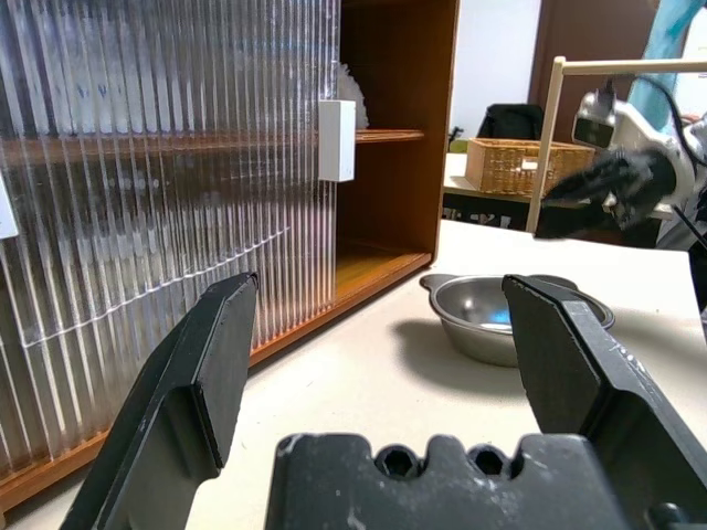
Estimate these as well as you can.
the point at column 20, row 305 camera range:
192 mm
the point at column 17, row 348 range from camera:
195 mm
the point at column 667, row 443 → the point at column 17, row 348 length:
240 mm
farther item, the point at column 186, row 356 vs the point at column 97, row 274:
the point at column 97, row 274
